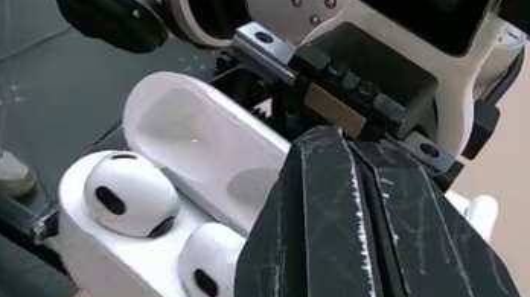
Prompt: how wide the earbuds near (128, 194) is?
Response: The span of the earbuds near (128, 194) from edge to edge is 2.1 cm.

Prompt: The earbuds near (128, 194) — depth?
Response: The earbuds near (128, 194) has a depth from the camera of 12.6 cm.

